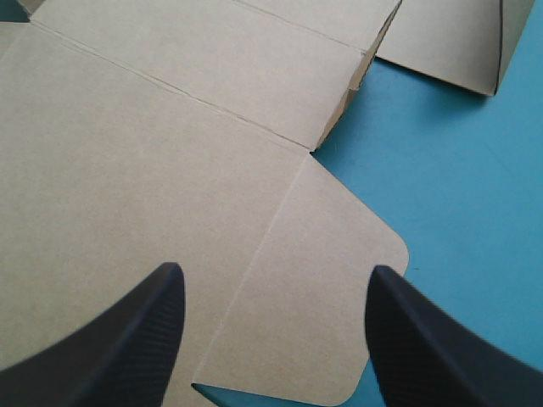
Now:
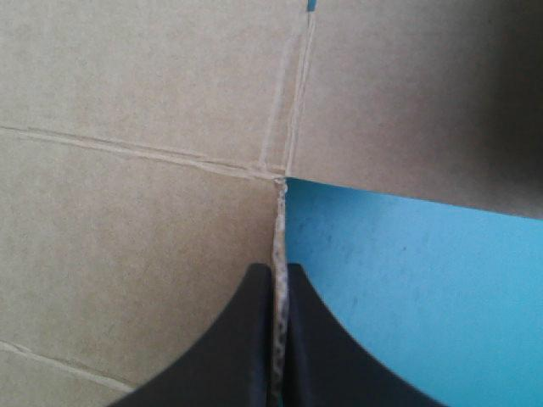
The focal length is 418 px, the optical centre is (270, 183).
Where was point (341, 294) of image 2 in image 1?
[416, 44]
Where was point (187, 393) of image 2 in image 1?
on the gripper
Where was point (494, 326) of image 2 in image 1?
[540, 48]
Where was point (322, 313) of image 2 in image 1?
on the gripper
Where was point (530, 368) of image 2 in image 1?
out of view
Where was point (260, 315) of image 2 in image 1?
on the gripper
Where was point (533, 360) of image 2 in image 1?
out of view
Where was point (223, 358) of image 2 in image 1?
on the gripper
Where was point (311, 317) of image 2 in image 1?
on the gripper
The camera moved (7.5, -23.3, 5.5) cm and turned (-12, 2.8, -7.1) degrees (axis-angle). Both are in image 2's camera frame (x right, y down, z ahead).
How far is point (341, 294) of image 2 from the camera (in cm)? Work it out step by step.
Match in image 1: (416, 44)
Lens distortion: small
Corrected for the turn = (416, 44) rotated by (12, -2.8, 7.1) degrees = (429, -38)
Disparity in y = -38 - 294 = -332 px
Pixels from centre = -38 - 183 = -221 px
Depth = (focal length · move down - pixels from centre · move ahead) / disparity = (418 · (-23.3) - (-221) · 5.5) / (-332) = (-9739.4 - (-1215.5)) / (-332) = -8523.9 / (-332) = 25.7 cm
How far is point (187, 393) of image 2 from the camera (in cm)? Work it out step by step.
Match in image 1: it moves with the camera, so can't triangulate
Depth ≈ 6.2 cm
